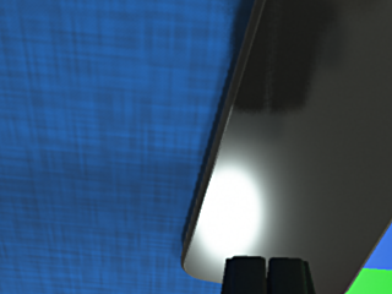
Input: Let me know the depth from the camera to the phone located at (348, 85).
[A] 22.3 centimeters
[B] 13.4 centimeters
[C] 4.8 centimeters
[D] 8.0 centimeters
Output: B
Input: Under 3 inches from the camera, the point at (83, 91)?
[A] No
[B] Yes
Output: A
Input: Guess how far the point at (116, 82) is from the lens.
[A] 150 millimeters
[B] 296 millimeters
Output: A
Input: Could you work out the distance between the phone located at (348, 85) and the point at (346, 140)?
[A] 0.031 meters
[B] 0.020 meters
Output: B
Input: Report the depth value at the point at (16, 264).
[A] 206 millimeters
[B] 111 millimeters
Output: A
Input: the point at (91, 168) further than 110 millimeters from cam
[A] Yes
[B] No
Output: A
